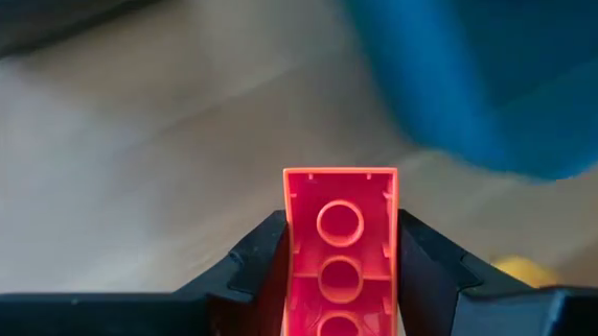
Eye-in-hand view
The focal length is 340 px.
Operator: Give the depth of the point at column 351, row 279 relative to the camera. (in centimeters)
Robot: Estimated at 9.1 cm.
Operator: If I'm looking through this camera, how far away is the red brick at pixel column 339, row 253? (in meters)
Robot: The red brick at pixel column 339, row 253 sits about 0.092 m away.
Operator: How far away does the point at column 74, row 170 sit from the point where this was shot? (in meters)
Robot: It's roughly 0.139 m from the lens.
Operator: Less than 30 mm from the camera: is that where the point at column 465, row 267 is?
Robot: nope
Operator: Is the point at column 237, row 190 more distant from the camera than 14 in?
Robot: nope
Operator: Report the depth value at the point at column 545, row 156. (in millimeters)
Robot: I'd estimate 105 mm.
